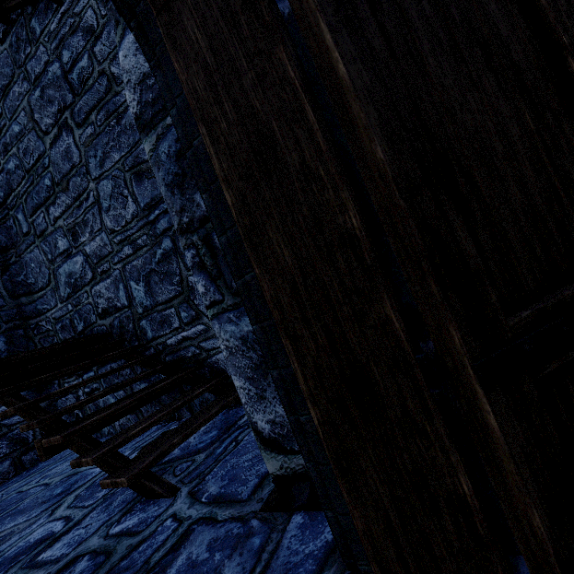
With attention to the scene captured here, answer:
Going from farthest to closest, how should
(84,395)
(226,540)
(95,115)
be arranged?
(84,395), (95,115), (226,540)

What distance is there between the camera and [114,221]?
4.39 m

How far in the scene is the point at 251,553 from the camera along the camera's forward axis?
134 cm

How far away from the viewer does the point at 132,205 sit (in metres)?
4.19

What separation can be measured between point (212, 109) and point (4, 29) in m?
7.24

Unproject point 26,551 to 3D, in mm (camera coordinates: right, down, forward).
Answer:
(-1943, 1971, 2185)

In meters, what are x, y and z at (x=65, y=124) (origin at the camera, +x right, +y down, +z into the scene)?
(-3.47, -2.53, 4.62)

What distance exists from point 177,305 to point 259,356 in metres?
2.79

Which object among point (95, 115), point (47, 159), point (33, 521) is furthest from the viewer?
point (47, 159)

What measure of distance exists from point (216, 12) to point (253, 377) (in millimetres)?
1525

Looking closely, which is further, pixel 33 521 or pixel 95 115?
pixel 95 115

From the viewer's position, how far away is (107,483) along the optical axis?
220cm

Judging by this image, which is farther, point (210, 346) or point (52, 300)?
point (52, 300)

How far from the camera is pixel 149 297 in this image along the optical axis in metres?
4.26

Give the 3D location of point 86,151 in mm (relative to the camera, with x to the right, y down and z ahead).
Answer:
(-3056, -2054, 4478)

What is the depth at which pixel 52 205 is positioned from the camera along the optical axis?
5021mm

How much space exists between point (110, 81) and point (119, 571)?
5.27 meters

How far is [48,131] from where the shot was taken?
483cm

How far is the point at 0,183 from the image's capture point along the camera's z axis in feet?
18.7

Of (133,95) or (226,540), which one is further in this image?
(133,95)

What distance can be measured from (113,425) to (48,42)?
6198 millimetres

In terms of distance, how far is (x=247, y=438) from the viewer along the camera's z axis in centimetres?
266

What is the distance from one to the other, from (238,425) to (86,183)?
4275 mm
